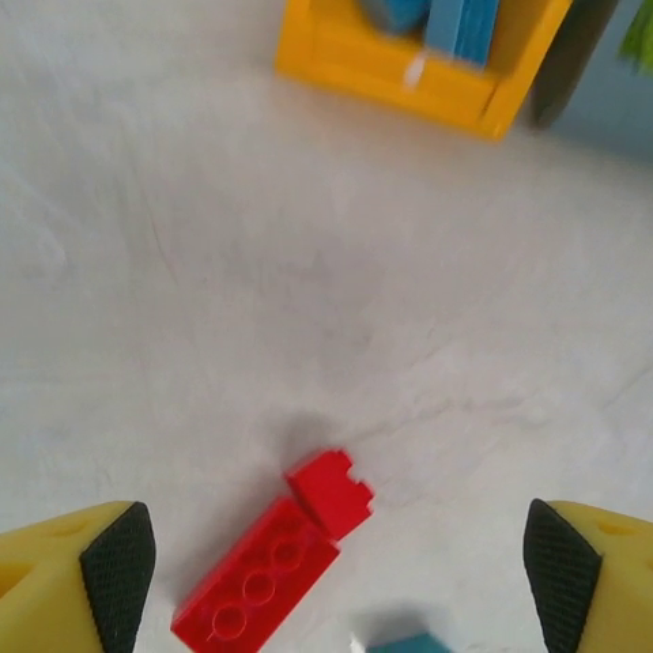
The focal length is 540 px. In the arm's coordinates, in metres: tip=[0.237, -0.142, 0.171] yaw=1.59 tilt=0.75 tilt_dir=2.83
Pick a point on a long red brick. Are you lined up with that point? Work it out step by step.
Long red brick: pixel (264, 561)
Going straight down, the gripper lands at: (240, 490)
Gap right in the image ≈ 0.007 m
Gap up in the image ≈ -0.027 m
Image right, in the arm's axes = (cos(yaw), sin(yaw)) = (cos(1.59), sin(1.59)) = (-0.019, 1.000)
Image up, in the arm's axes = (-sin(yaw), cos(yaw)) = (-1.000, -0.019)
Move = gap right * image right + gap up * image up = 0.007 * (-0.019, 1.000) + (-0.027) * (-1.000, -0.019) = (0.027, 0.008) m
Goal = tip + move = (0.237, -0.142) + (0.027, 0.008) = (0.264, -0.134) m
Distance to move = sqrt(0.027^2 + 0.008^2) = 0.028 m
Lined up (within 0.02 m)? 0.028 >= 0.02, so no
